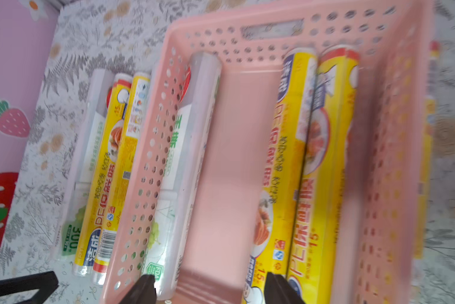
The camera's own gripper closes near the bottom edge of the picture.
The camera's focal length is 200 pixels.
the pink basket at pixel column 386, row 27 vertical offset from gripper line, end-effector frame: up: 12.0 centimetres
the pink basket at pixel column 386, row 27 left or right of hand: right
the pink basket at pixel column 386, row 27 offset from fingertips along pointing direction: 16.8 centimetres
